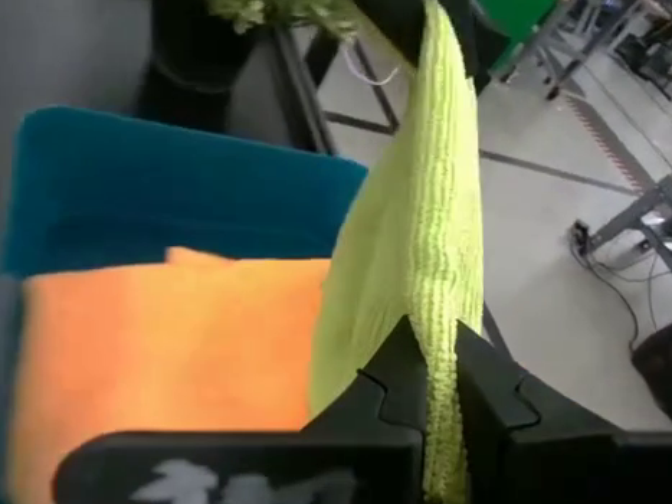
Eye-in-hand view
For the surface at (641, 288) and the surface at (310, 140), how much farther from the camera is the first?
a: 200.9 centimeters
b: 342.7 centimeters
c: 117.8 centimeters
=> a
Is the distance from the camera to the surface at (563, 304) greater than the distance to the tray at pixel (137, 182)?
a: No
b: Yes
=> b
Is it the surface at (212, 241) or the surface at (29, 365) that's farther from the camera?
a: the surface at (29, 365)
b: the surface at (212, 241)
=> b
Depth of the surface at (124, 177) from the viewer?
a: 43.0 centimeters
b: 24.7 centimeters
c: 74.8 centimeters
d: 14.2 centimeters
=> b
Find the distance between the surface at (600, 242) and the camera.
a: 502.0 centimeters
b: 235.3 centimeters
c: 2286.1 centimeters
d: 1071.3 centimeters
=> b
